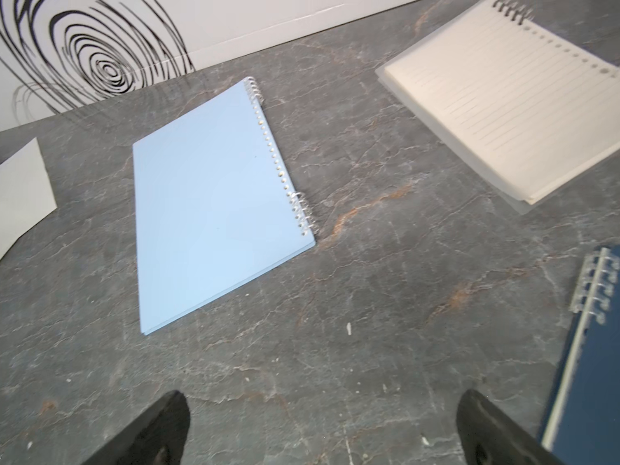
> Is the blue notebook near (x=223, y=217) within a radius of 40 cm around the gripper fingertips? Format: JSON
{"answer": true}
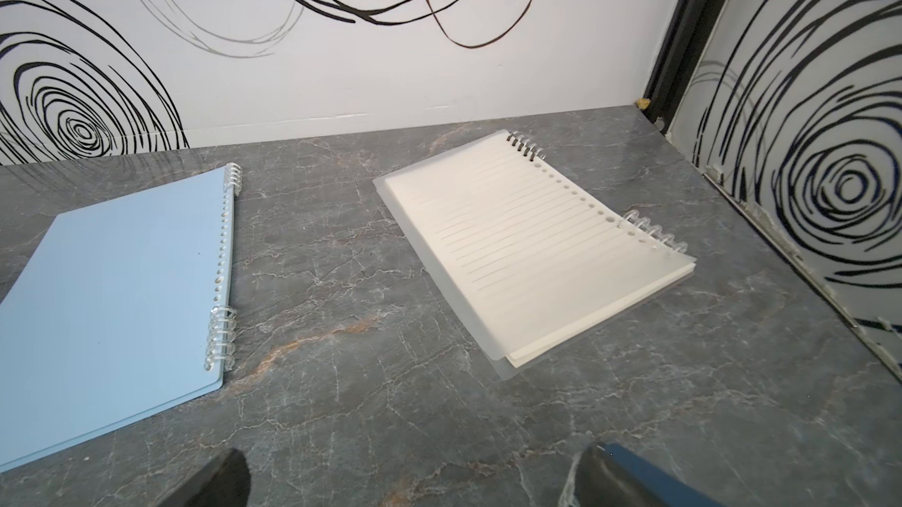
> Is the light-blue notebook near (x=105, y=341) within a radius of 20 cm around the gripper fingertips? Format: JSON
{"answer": false}
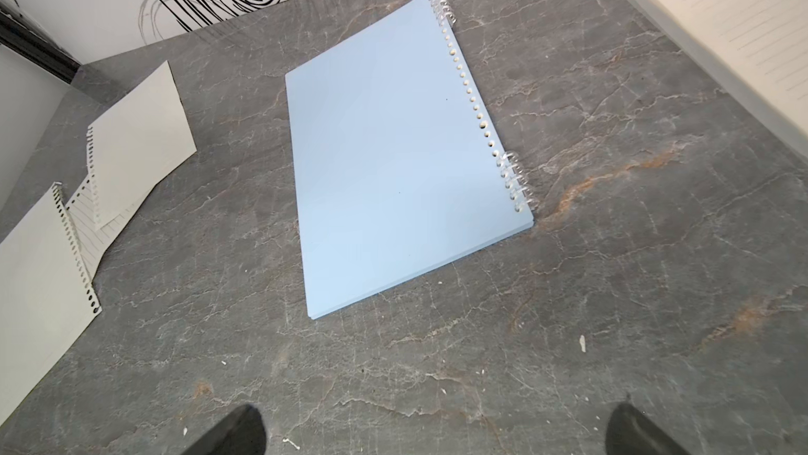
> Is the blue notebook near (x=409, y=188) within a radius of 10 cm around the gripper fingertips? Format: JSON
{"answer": false}
